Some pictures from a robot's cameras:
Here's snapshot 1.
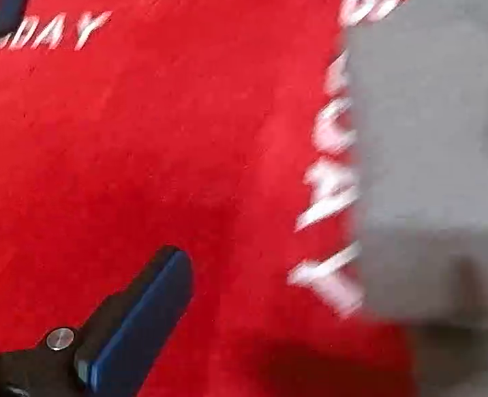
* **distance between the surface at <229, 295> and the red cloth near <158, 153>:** 95 mm.
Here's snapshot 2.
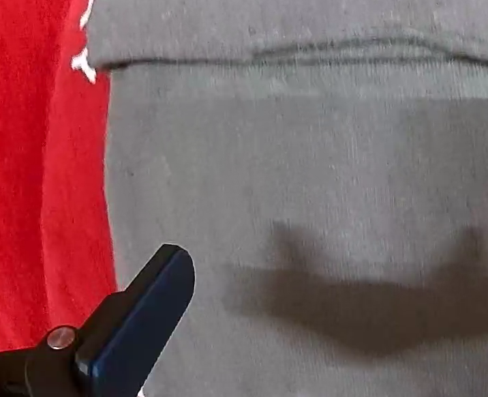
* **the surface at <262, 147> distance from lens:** 178 mm.
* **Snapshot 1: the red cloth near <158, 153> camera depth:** 256 mm.
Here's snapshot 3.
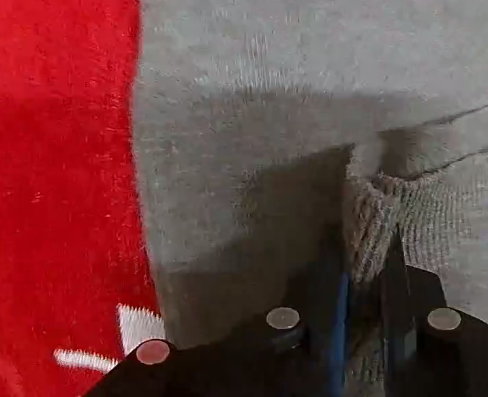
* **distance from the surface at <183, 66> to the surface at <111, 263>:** 80 mm.
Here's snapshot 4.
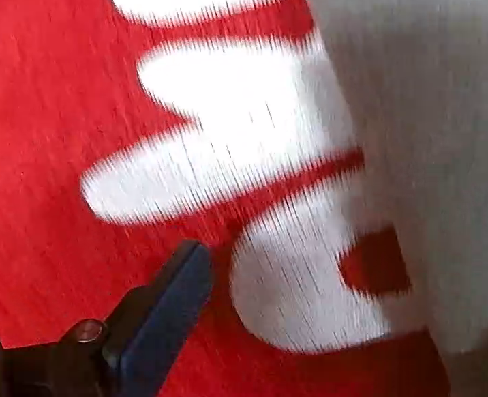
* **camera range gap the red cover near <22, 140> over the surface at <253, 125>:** 32 mm.
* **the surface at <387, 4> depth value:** 116 mm.
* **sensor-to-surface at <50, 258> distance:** 176 mm.
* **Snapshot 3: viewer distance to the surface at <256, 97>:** 142 mm.
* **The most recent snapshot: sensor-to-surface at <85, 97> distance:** 170 mm.
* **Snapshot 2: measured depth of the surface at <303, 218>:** 174 mm.
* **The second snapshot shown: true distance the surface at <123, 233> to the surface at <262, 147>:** 91 mm.
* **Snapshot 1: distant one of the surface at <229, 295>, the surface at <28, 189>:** The surface at <28, 189>.
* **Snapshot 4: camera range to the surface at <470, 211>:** 112 mm.
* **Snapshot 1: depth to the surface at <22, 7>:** 336 mm.
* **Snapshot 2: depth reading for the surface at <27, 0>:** 290 mm.
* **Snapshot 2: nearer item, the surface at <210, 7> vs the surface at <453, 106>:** The surface at <453, 106>.
